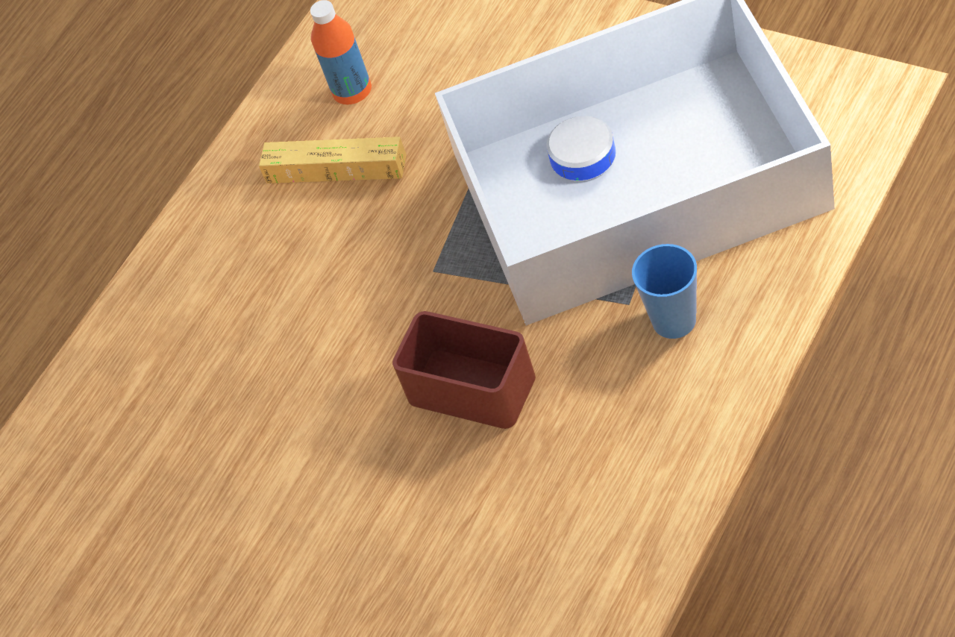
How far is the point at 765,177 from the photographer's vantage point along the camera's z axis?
6.972ft

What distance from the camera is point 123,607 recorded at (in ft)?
6.849

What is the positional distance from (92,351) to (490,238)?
52.6cm

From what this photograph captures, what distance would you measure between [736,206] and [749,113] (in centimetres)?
21.8

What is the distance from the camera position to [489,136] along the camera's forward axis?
2.368 metres

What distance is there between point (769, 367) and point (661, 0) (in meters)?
1.477

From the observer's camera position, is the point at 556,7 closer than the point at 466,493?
No

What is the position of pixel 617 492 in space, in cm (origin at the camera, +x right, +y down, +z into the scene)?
(15.7, 19.5, 204.6)

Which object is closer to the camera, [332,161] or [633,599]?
[633,599]

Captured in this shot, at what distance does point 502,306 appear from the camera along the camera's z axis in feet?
7.306

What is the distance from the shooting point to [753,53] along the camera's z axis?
2298mm

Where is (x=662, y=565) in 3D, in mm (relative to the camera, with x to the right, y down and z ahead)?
(200, 268, 1983)

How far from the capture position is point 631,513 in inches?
79.79

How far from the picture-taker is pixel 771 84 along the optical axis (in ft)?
7.419

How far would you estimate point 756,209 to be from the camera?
2.166 m

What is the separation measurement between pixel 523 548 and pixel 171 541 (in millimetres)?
419
